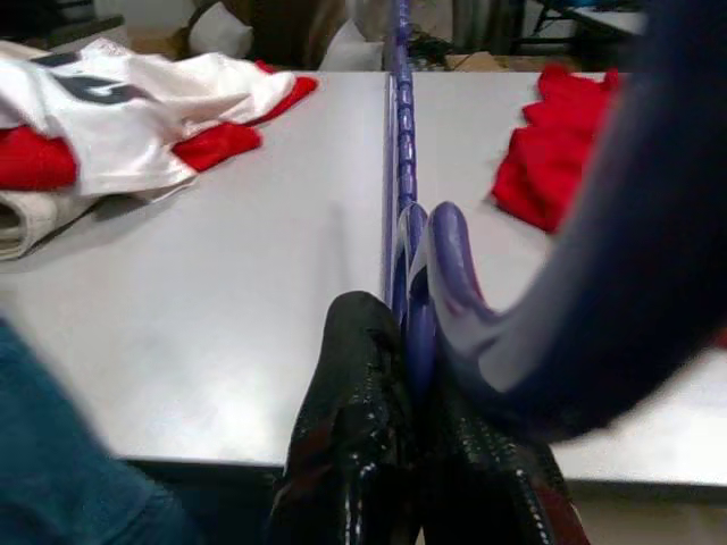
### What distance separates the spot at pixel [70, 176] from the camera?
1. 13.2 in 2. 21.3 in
1.

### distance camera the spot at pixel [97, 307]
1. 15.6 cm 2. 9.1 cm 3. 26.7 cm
3.

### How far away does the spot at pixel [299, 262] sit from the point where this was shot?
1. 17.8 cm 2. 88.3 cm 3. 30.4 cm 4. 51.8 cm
3.

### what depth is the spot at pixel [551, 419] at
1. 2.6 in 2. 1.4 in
1.

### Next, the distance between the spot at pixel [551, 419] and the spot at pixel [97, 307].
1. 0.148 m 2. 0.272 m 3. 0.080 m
2.

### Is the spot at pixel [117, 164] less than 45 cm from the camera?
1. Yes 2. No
1.

